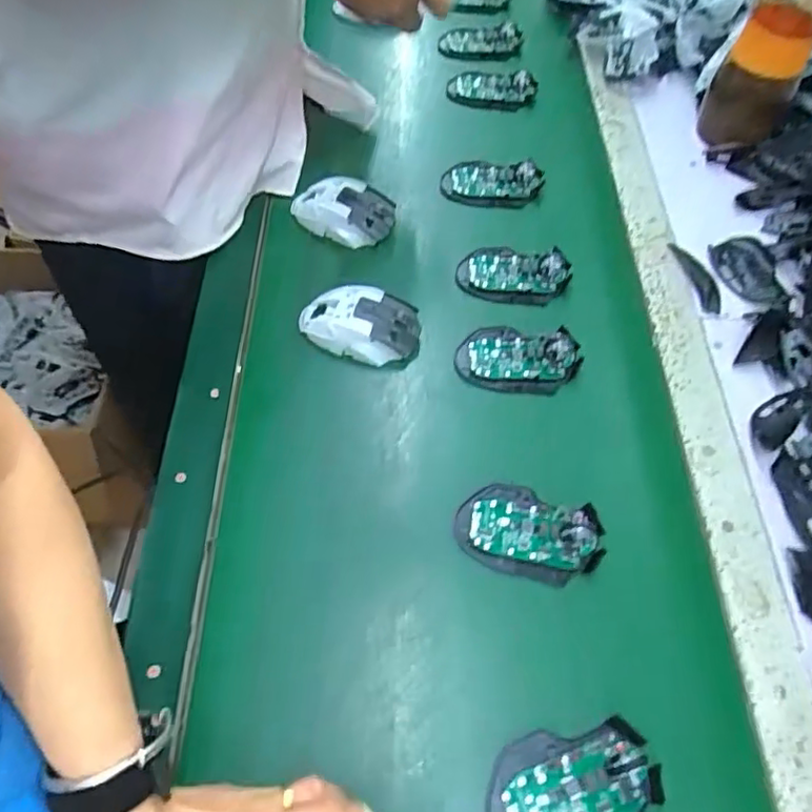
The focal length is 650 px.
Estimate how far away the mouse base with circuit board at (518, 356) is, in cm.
61.1
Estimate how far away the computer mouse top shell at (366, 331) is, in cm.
61.9
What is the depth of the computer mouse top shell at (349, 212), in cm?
70.4
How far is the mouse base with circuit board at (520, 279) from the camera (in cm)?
67.1
